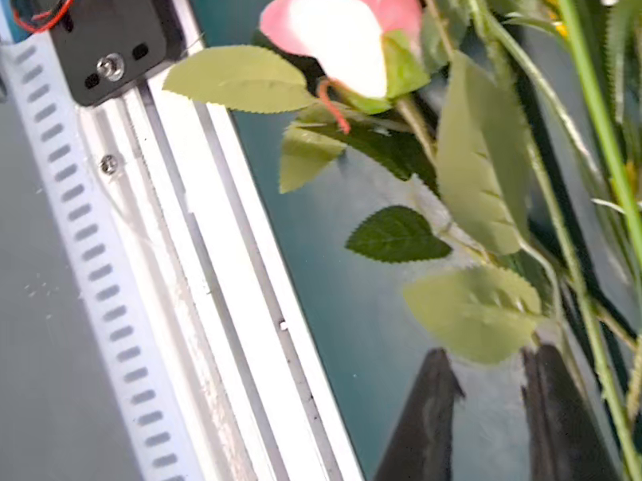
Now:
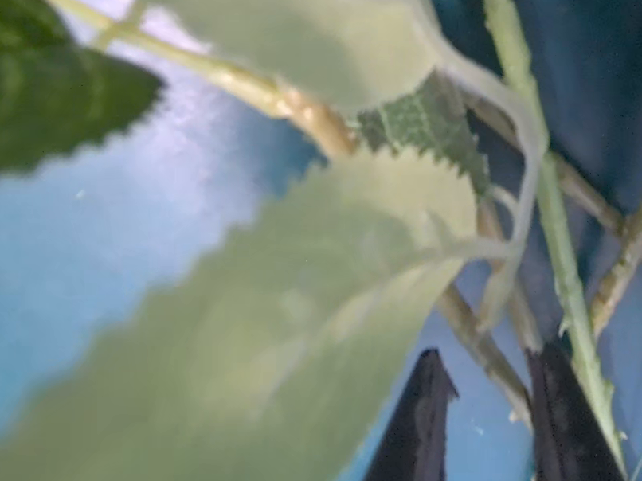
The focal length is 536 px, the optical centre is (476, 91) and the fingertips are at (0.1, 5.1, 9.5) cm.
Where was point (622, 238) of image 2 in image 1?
[634, 354]
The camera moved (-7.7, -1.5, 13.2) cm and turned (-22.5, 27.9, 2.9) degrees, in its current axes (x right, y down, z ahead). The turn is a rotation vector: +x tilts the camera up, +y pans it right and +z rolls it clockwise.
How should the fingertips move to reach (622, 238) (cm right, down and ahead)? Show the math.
Same point in image 1: (634, 354)
Lens distortion: small
Without the rotation = (634, 354) rotated by (22.5, -27.9, -2.9) degrees = (368, 118)
Parallax in x = 368 - 622 = -254 px
Pixels from centre = 368 - 476 = -108 px
Depth = (focal length × move right - pixels from centre × move ahead) / parallax = (536 × (-7.7) - (-108) × 13.2) / (-254) = (-4127.2 - (-1425.6)) / (-254) = -2701.6 / (-254) = 10.6 cm
Right of the camera ≈ 2.9 cm
Down from the camera ≈ 2.7 cm
From the fingertips = (right, down, depth) - fingertips = (2.9, 2.7, 10.6) - (0.1, 5.1, 9.5) = (2.8, -2.4, 1.1) cm
Between the fingers? no
